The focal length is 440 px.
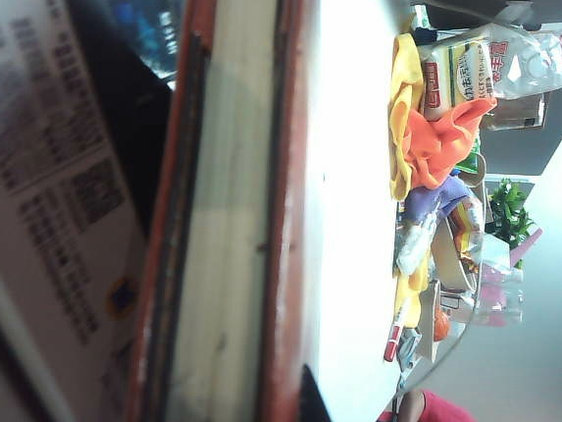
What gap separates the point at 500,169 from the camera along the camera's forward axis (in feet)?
6.23

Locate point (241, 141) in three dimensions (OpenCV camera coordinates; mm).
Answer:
(-8, -14, 90)

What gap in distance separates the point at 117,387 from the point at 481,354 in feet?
11.00

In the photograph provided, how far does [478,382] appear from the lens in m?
3.03

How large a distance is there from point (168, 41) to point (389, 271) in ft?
2.09

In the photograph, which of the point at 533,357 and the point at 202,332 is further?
the point at 533,357

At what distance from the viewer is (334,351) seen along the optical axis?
1.593 feet

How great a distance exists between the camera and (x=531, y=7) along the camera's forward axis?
0.70m

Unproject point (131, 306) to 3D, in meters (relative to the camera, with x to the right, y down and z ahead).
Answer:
(-0.055, 0.035, 0.167)

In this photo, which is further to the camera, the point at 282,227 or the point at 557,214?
the point at 557,214

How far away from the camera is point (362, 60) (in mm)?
499

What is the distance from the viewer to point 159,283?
83mm

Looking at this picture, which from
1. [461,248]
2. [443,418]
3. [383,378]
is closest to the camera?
[383,378]

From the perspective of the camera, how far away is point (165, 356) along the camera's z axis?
0.262ft

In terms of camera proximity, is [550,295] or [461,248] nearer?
[461,248]

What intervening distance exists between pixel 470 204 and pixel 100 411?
81.3cm

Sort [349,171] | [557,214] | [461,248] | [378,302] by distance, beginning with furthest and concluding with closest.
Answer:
[557,214] > [461,248] > [378,302] > [349,171]

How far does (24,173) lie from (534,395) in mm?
3548

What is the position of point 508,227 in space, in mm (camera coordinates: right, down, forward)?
(706, 50, 1362)

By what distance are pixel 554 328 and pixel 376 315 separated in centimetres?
283.2

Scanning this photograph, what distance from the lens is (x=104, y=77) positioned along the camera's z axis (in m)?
0.15

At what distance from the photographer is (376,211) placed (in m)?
0.62

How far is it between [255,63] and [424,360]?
101.6cm
